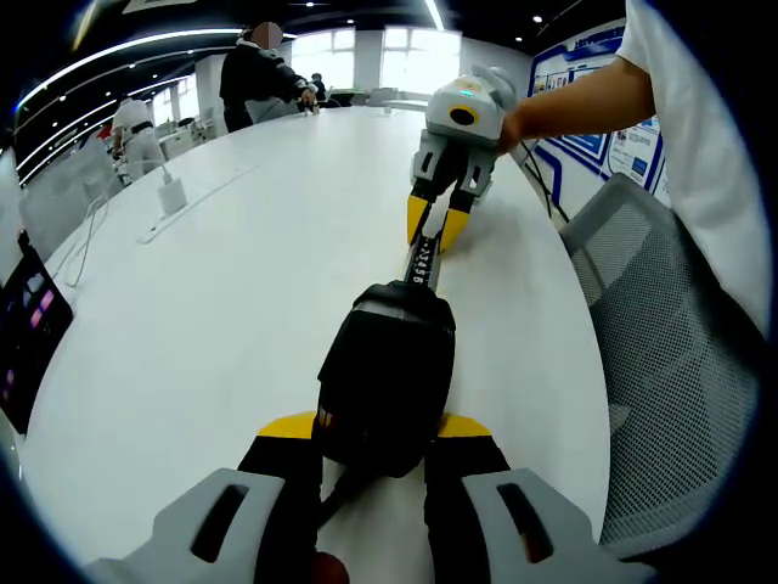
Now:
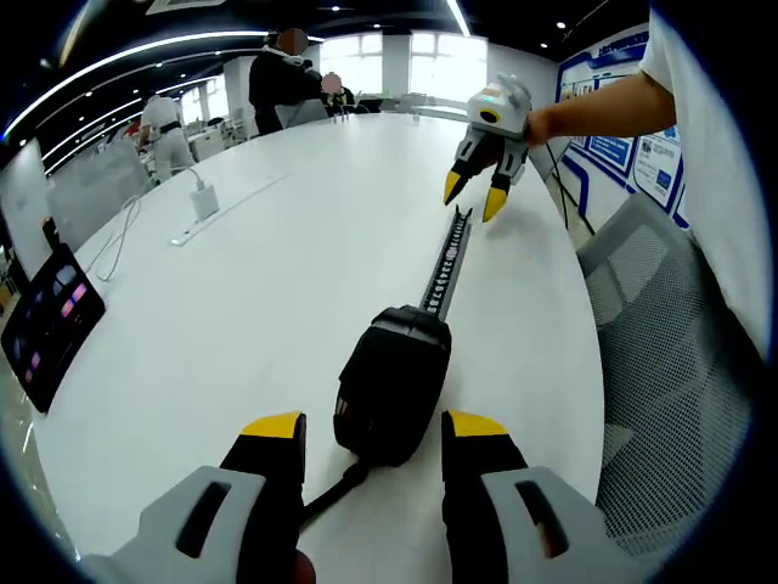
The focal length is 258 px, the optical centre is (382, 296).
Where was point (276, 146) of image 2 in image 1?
[246, 140]
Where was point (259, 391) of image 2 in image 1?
[232, 394]
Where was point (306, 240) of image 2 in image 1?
[277, 229]
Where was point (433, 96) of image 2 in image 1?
[404, 91]
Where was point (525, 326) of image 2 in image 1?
[514, 310]
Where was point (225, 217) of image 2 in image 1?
[193, 211]
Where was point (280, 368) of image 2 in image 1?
[253, 367]
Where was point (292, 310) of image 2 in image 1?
[263, 304]
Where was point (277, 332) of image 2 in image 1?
[249, 328]
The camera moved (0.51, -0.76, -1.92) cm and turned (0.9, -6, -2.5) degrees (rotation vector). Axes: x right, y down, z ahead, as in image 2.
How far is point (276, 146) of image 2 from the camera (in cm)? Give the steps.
In image 1: (246, 140)
Lens distortion: too large to triangulate
Estimated depth ≈ 76.0 cm
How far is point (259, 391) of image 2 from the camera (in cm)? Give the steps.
In image 1: (232, 394)
Lens distortion: too large to triangulate
Estimated depth ≈ 17.5 cm
